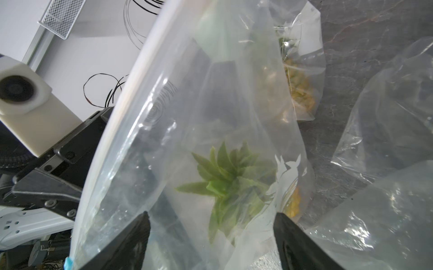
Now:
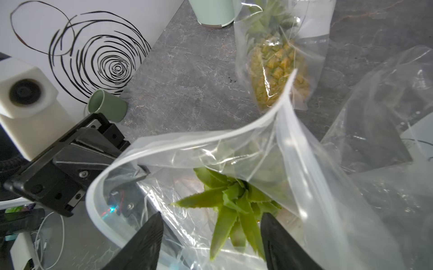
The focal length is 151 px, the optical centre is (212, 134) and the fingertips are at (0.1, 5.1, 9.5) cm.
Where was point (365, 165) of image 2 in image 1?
[394, 169]
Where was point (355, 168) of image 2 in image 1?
[382, 174]
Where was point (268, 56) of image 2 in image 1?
[266, 78]
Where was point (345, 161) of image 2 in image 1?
[370, 168]
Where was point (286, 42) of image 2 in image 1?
[280, 63]
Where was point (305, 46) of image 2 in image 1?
[301, 62]
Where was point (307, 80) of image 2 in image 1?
[308, 92]
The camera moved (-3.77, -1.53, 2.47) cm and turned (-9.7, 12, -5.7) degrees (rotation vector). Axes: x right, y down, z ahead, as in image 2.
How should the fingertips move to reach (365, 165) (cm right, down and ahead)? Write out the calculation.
Same point in image 1: (394, 169)
Lens distortion: small
With the camera's turn undone = (394, 169) rotated by (9.7, -12, 5.7) degrees = (326, 152)
Shift in x = 326 - 365 = -39 px
Pixels from centre = 326 - 212 = 114 px
Depth = (focal length · move right - pixels from centre · move ahead) / shift = (151 · (-3.77) - 114 · 2.47) / (-39) = (-569.27 - 281.58) / (-39) = -850.85 / (-39) = 21.8 cm
Right of the camera ≈ 22.3 cm
Down from the camera ≈ 4.2 cm
Offset = (right, down, depth) - fingertips = (22.3, 4.2, 21.8) - (0.1, 5.1, 9.5) = (22.2, -0.9, 12.3) cm
Between the fingers? no
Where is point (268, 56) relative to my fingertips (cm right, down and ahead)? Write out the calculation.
Same point in image 1: (266, 78)
Lens distortion: small
With the camera's turn undone = (266, 78) rotated by (9.7, -12, 5.7) degrees = (242, 55)
Shift in x = 242 - 268 = -26 px
Pixels from centre = 242 - 212 = 30 px
Depth = (focal length · move right - pixels from centre · move ahead) / shift = (151 · (-3.77) - 30 · 2.47) / (-26) = (-569.27 - 74.1) / (-26) = -643.37 / (-26) = 24.7 cm
Right of the camera ≈ 9.2 cm
Down from the camera ≈ -11.9 cm
Offset = (right, down, depth) - fingertips = (9.2, -11.9, 24.7) - (0.1, 5.1, 9.5) = (9.1, -17.0, 15.2) cm
Between the fingers? no
